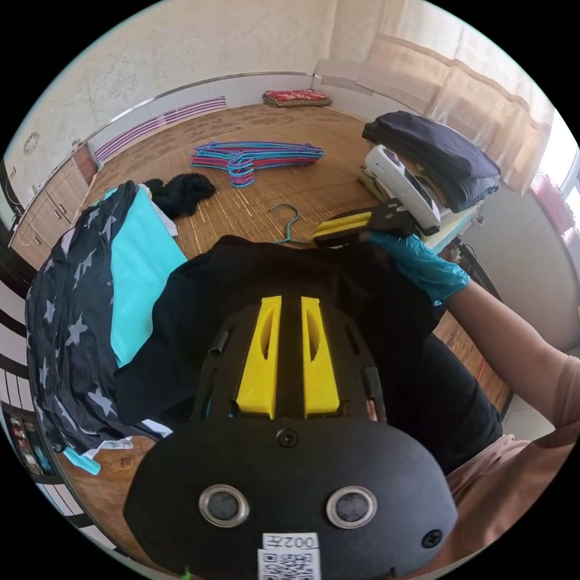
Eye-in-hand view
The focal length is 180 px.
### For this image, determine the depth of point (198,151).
61.4 cm

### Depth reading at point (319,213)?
51.7 cm

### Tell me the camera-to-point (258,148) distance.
62.3 cm

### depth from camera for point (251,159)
48.5 cm

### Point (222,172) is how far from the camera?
62.8 cm

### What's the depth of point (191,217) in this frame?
49.9 cm

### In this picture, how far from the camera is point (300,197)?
55.4 cm

